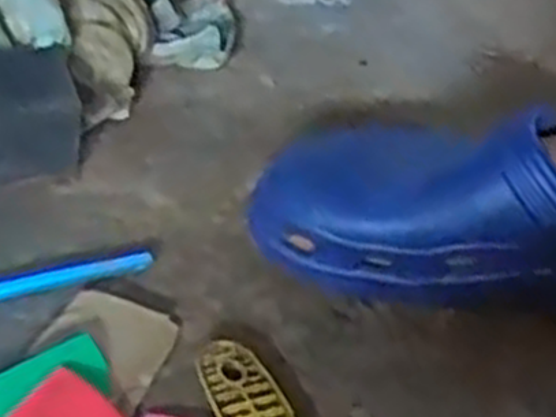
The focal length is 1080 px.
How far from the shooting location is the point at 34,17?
0.61 meters

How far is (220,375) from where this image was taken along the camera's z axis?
469 millimetres

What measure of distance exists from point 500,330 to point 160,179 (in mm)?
203

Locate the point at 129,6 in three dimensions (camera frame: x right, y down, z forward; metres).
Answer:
(-0.088, -0.119, 0.635)

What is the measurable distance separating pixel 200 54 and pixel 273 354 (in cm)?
23.8

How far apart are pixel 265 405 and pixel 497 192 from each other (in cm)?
14.7

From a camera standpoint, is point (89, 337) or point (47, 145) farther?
point (47, 145)

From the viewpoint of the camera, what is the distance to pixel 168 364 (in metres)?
0.48

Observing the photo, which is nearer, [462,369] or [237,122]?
[462,369]

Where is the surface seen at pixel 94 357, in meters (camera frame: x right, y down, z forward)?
(-0.079, 0.064, 0.469)

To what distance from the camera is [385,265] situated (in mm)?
510

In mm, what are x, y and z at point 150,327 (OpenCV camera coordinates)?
(-58, 55, 497)

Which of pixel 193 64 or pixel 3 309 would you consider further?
pixel 193 64

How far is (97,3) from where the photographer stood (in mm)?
620

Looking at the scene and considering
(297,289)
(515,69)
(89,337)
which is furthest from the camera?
(515,69)

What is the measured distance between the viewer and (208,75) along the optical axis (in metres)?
0.67

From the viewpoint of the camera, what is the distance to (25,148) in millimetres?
556

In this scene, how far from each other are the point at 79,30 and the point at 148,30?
0.05 m

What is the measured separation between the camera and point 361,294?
0.52m

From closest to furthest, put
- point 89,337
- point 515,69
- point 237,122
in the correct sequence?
1. point 89,337
2. point 237,122
3. point 515,69

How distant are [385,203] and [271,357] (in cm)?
9.0

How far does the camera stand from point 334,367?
0.49 metres

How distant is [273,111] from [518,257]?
19.8cm
